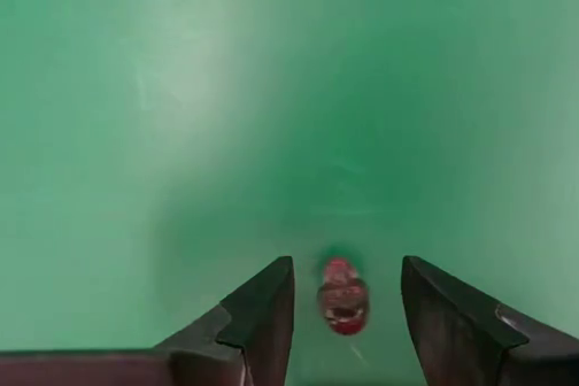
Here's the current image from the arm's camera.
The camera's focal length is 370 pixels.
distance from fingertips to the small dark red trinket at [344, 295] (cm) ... 0.8
